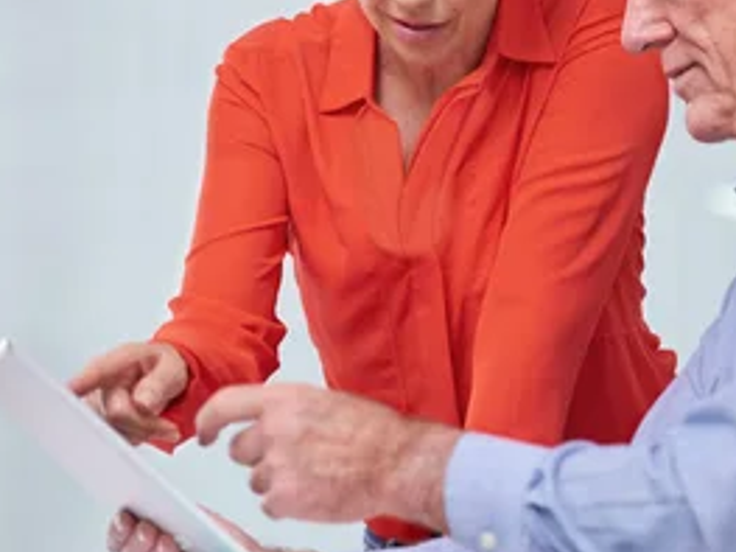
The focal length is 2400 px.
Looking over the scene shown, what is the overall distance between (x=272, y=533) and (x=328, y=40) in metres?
2.32

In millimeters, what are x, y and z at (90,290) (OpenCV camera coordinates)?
(-588, 29, 5122)

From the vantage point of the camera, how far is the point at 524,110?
233 cm

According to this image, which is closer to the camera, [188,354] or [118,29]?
[188,354]

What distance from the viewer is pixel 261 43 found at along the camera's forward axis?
2418 millimetres

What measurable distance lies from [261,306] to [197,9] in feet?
9.16

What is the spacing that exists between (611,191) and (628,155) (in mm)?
55

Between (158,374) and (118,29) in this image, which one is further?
(118,29)

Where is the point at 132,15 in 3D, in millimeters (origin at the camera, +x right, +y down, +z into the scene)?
(-502, -556, 5125)

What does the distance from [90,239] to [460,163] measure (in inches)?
114

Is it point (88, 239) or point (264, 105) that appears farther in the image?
point (88, 239)

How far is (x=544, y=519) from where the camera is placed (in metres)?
1.55

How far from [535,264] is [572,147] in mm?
144

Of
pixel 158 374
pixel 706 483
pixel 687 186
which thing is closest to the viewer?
pixel 706 483

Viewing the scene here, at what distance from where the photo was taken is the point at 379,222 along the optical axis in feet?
7.63

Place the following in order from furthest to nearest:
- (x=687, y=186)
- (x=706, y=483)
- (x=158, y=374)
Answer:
(x=687, y=186)
(x=158, y=374)
(x=706, y=483)

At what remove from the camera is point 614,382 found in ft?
7.72

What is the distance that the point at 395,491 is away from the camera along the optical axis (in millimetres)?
1607

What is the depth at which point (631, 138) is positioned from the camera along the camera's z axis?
229 centimetres

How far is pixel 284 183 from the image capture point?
2.38 meters

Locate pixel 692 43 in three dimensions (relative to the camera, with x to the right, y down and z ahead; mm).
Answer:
(254, -182, 1867)

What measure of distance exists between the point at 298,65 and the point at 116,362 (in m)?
0.43

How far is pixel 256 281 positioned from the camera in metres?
2.34
